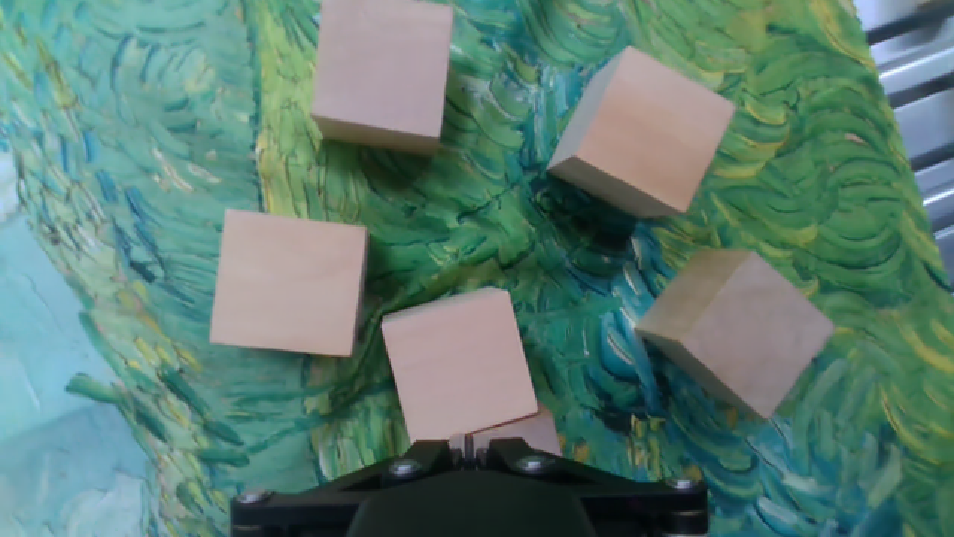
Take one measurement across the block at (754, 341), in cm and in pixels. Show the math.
Physical size ≈ 7.7 cm
Edge pixels: (677, 276), (797, 377)
Size in the image = √((797 - 677)² + (377 - 276)²) = 157 px
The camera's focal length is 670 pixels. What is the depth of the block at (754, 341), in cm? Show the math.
Depth = focal length × physical size / size in the image = 670 × 7.7 / 157 = 32.9 cm
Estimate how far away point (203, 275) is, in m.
0.343
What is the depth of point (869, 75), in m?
0.392
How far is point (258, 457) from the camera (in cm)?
34.5
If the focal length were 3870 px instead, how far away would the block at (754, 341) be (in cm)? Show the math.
Depth = focal length × physical size / size in the image = 3870 × 7.7 / 157 = 189.8 cm
